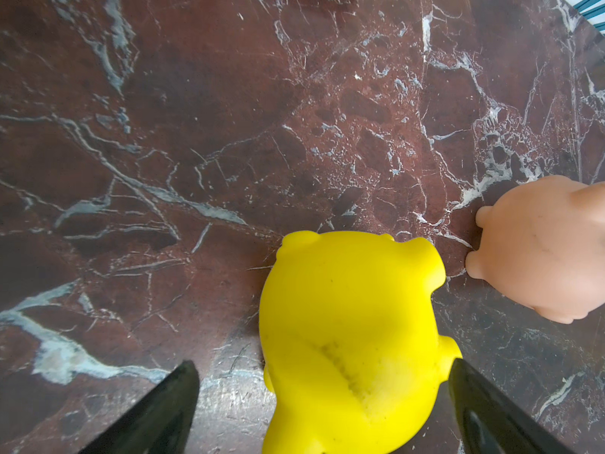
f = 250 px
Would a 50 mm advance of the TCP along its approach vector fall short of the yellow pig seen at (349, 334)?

No

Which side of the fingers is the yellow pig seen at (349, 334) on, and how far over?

Approximately 13 mm to the right.

